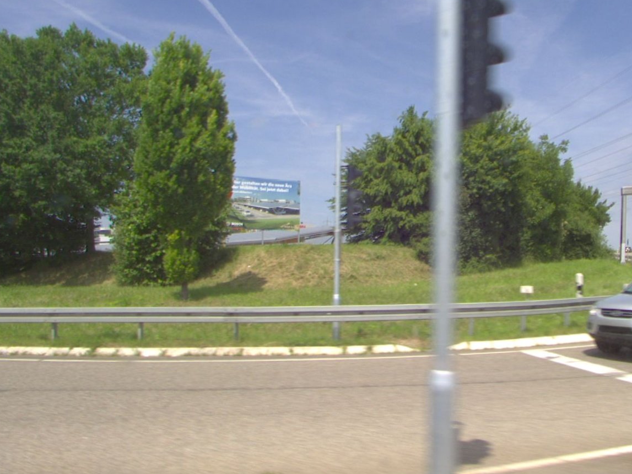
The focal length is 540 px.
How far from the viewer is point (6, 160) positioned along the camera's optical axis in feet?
86.8

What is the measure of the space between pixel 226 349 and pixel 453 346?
870 centimetres

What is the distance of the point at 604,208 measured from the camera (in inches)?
1950

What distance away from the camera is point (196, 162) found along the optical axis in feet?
55.0

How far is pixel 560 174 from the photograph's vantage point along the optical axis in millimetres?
34953

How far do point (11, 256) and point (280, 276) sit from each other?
1922cm

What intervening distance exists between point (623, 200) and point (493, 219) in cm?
2189

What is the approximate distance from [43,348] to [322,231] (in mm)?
38772

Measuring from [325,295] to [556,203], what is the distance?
27.0 meters

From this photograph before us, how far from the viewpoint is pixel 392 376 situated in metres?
8.24

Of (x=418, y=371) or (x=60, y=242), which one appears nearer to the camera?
(x=418, y=371)

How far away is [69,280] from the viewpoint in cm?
2881

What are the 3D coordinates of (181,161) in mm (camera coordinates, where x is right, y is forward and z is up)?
(-3751, 16396, 2024)

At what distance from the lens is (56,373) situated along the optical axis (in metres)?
9.36

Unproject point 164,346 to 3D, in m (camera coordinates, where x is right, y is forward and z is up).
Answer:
(-2.98, 11.30, -2.14)

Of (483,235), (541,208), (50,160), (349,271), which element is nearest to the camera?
(349,271)

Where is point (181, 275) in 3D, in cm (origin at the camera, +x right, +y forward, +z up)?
(-403, 1730, -115)

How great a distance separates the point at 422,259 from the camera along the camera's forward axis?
90.4ft

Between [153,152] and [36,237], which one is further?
[36,237]

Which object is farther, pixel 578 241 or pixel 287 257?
pixel 578 241

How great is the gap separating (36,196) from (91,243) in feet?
22.8

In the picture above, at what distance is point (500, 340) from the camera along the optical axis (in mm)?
10867

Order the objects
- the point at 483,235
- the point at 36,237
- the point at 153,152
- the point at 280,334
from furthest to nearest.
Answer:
the point at 36,237
the point at 483,235
the point at 153,152
the point at 280,334
